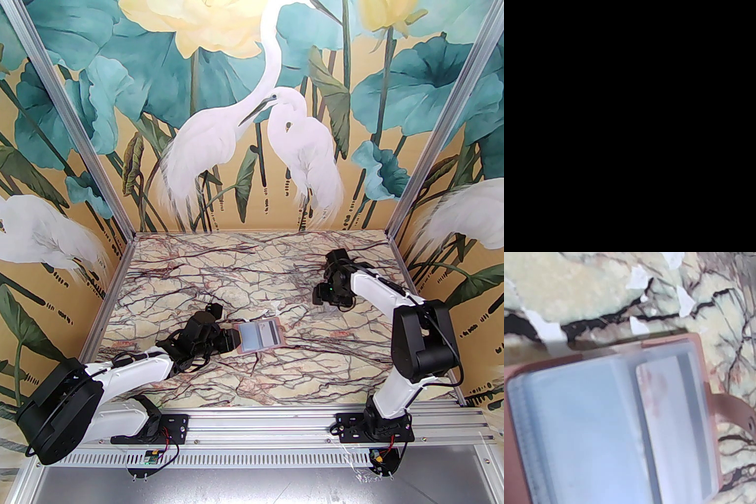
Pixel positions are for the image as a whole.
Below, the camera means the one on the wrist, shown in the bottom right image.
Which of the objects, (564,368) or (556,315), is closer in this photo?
(564,368)

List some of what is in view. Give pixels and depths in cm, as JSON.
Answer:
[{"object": "card holder", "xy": [601, 463], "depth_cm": 13.8}]

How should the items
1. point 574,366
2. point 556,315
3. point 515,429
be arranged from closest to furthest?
point 515,429 → point 574,366 → point 556,315

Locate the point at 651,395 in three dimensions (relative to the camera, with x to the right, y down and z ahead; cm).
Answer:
(1.1, 0.8, 17.3)

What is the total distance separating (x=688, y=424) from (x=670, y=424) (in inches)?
0.76

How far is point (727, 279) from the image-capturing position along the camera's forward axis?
1.005 feet

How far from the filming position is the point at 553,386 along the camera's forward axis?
0.410 ft

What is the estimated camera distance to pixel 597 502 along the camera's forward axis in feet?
0.439

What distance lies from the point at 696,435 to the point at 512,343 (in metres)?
0.121

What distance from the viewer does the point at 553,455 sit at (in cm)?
12.1

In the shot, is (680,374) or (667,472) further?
(680,374)

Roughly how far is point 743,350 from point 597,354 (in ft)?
0.623

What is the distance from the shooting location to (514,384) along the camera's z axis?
11.5cm

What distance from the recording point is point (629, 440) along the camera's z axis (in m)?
0.153

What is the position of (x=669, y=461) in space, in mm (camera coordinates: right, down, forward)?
(22, 43, 182)

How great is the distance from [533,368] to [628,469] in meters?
0.061

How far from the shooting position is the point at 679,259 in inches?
9.67

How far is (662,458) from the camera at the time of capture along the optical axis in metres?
0.176
